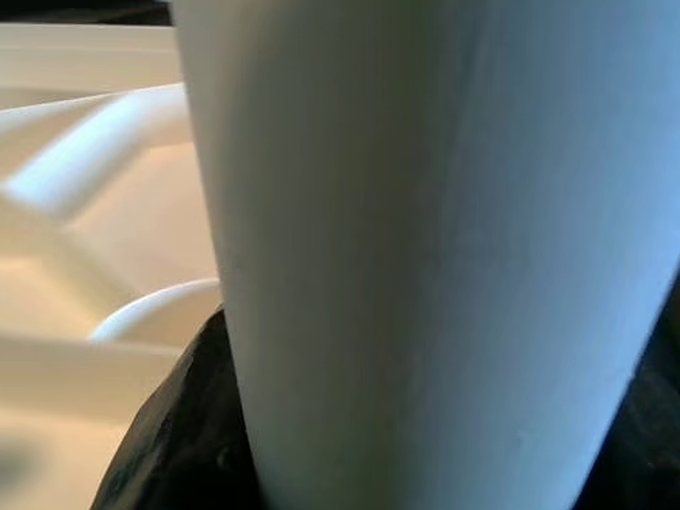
Point [484, 145] has a depth from the camera of 4 cm.
The distance between the lens and the leg at [453, 233] is 5 cm.
Relative to the camera, point [486, 114] sits at a depth of 4 cm.
From the lens, point [525, 62] is about 4 cm away.
A string stretched from the leg at [453, 233] to point [486, 114] would measure 1 cm.
The camera sees point [211, 357] at a depth of 7 cm.
